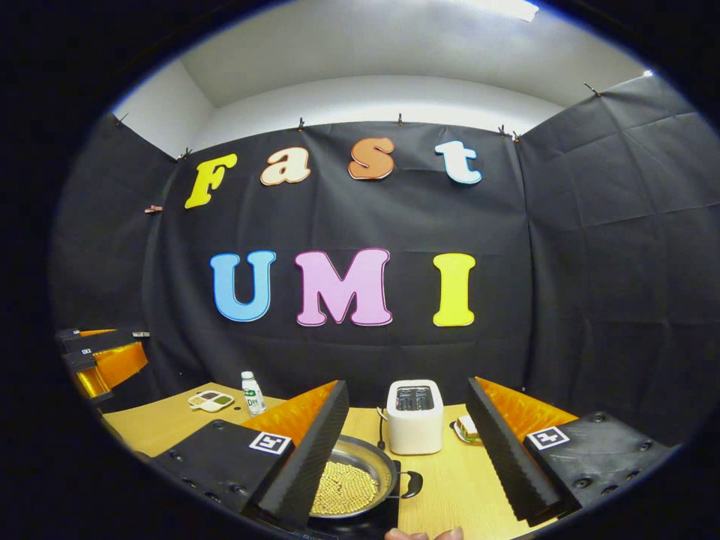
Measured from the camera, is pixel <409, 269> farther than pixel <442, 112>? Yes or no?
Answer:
no
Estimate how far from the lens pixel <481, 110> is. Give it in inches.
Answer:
The camera is 40.0 inches from pixel <481, 110>.
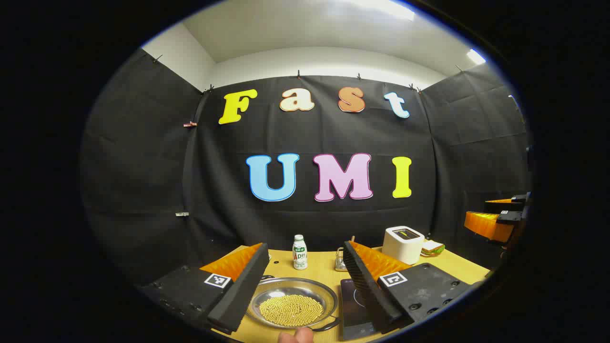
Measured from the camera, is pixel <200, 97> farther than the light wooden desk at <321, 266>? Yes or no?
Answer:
yes
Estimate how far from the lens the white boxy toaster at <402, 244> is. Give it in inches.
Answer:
The camera is 17.8 inches from the white boxy toaster at <402, 244>.
